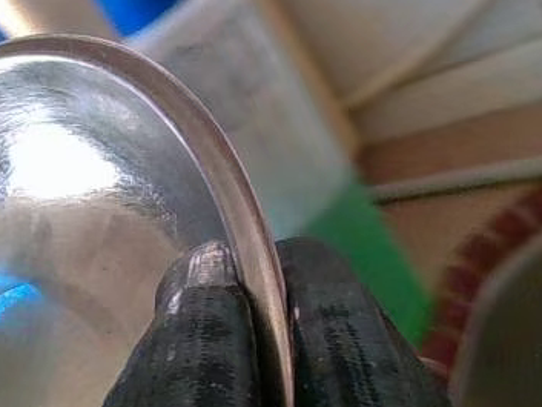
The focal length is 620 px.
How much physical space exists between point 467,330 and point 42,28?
21.8cm

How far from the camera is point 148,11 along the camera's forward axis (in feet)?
0.70

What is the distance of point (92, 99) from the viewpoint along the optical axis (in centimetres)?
12.9

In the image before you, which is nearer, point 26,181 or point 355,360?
point 355,360

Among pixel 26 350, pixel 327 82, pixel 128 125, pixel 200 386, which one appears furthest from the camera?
pixel 327 82

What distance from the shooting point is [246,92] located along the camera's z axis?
215 millimetres

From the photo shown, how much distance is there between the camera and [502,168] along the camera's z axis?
0.32 m

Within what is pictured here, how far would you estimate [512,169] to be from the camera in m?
0.32

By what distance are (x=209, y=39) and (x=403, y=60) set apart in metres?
0.20

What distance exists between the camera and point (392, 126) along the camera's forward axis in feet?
1.35

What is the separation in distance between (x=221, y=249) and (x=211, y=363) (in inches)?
1.03

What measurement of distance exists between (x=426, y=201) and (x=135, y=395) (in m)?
0.30

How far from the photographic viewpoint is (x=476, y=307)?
0.29 metres

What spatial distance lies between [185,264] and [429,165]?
306 mm

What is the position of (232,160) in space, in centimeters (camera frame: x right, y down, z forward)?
(-0.6, -0.6, 9.3)

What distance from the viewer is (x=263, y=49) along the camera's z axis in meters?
0.22

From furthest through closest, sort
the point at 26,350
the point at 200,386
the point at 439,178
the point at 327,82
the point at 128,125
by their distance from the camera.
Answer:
the point at 327,82 → the point at 439,178 → the point at 26,350 → the point at 128,125 → the point at 200,386

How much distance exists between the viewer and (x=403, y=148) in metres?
0.40

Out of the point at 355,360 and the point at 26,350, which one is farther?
the point at 26,350

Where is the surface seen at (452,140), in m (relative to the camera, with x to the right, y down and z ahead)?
(0.106, -0.037, 0.380)

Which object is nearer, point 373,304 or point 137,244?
point 373,304

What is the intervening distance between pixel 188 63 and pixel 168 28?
0.046 ft

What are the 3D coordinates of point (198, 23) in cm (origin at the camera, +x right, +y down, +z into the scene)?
(-2.4, -5.9, 20.5)
